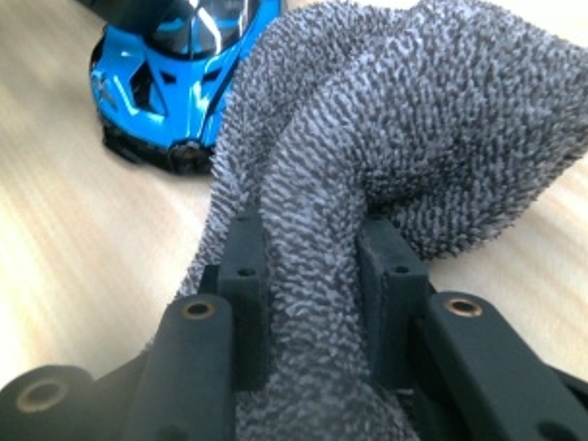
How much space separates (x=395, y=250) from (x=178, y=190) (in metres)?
0.09

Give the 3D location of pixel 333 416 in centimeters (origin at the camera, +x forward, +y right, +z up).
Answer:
(7.1, 0.7, -3.3)

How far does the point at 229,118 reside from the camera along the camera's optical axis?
10.4 cm

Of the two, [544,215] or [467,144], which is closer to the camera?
[467,144]

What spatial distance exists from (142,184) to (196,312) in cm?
8.7

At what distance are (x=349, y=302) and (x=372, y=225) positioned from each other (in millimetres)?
19

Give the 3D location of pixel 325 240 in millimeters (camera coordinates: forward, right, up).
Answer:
(82, 6, -4)

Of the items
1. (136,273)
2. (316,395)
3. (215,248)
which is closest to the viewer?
(316,395)

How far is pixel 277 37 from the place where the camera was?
0.10 m

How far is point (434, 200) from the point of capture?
0.09 metres

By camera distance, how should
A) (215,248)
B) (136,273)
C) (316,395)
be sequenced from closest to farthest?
(316,395), (215,248), (136,273)

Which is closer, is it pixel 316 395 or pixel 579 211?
pixel 316 395

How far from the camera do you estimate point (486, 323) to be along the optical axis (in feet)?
0.21

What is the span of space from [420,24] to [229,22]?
8.3 centimetres

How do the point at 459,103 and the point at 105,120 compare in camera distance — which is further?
the point at 105,120

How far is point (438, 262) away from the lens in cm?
12.4

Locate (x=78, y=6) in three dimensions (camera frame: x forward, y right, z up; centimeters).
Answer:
(18.8, -10.0, 10.0)

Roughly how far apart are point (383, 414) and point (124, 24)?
0.419 feet

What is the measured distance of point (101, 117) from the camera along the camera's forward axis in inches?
5.49

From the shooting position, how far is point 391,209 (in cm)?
9.8

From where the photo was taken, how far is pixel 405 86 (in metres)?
0.08

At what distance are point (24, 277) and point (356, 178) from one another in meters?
0.11

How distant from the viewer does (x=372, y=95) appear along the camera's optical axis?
0.275 feet
